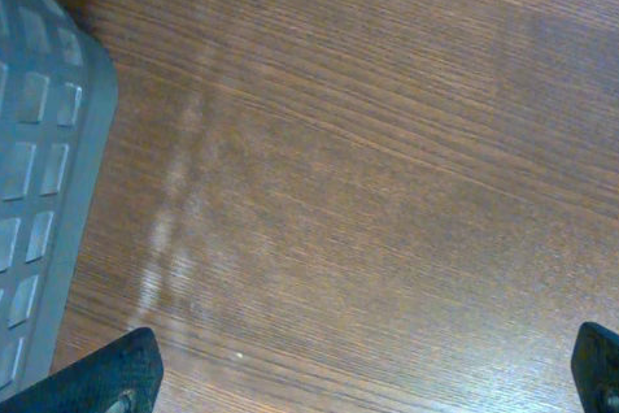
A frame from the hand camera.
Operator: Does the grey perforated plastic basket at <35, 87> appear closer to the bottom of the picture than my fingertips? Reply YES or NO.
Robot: NO
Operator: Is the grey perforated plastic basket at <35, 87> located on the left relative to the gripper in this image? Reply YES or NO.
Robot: YES
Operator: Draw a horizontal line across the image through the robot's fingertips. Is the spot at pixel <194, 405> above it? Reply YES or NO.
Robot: NO
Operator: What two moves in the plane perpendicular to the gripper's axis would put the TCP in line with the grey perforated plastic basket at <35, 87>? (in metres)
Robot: 0.148 m left; 0.035 m up
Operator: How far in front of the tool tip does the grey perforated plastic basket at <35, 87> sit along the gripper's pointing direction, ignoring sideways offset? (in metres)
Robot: 0.117 m
